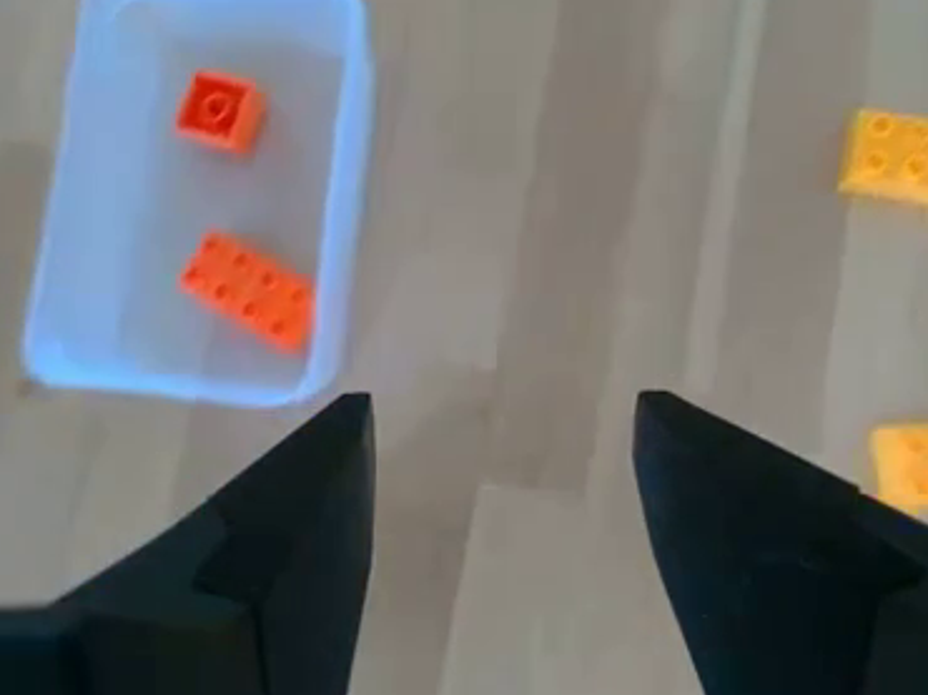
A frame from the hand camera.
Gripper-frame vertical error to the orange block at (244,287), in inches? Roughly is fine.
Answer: Move 3 in down.
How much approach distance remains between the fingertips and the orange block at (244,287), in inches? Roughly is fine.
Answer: Approximately 10 in.
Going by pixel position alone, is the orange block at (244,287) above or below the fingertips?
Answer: The orange block at (244,287) appears above the fingertips in the image.
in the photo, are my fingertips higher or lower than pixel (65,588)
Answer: The fingertips are higher in the photo.
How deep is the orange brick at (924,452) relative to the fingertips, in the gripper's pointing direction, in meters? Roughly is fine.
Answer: Something like 0.19 m.
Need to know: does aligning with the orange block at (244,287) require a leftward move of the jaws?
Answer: yes
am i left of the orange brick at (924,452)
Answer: yes
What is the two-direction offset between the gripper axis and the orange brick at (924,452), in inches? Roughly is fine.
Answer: It's 7 in right and 5 in down in the gripper's frame.
